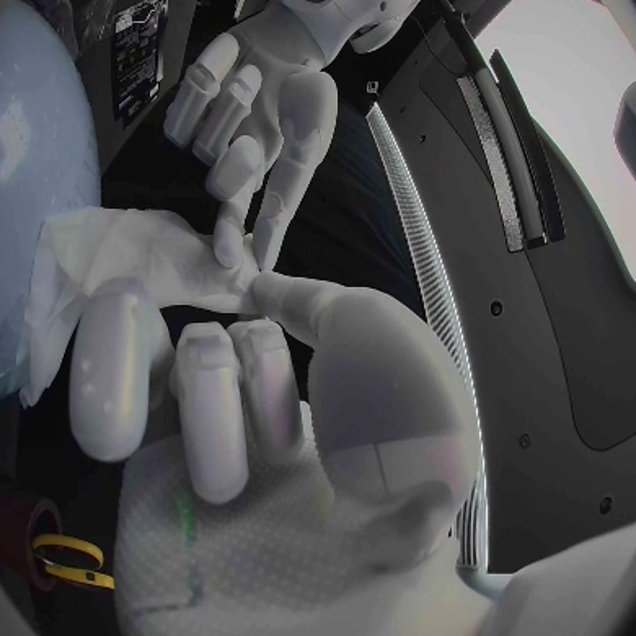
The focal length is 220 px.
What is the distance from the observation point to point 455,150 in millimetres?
1356

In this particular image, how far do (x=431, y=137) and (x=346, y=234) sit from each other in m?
1.321

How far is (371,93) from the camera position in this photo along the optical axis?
216.8 cm

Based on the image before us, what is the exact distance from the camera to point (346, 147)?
156.6cm

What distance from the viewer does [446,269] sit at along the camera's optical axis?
1404 mm

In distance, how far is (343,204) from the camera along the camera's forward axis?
48.39 inches

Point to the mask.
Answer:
(132, 258)

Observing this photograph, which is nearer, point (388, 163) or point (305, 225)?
point (305, 225)

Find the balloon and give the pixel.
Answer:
[0, 189]

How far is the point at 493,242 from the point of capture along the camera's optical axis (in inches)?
44.14

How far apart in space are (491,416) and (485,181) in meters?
1.234

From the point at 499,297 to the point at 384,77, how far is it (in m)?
2.498

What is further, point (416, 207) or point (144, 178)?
point (416, 207)

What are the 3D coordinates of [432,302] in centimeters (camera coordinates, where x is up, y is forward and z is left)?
(8.0, 142.0, -80.8)

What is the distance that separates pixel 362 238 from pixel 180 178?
0.979 meters

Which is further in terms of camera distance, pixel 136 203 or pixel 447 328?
pixel 447 328

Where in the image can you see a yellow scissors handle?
[74, 558]

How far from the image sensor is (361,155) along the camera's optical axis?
167.5 centimetres

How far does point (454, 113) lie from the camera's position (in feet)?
4.414

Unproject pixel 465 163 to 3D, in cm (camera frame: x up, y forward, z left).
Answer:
(91.4, 128.9, -114.1)
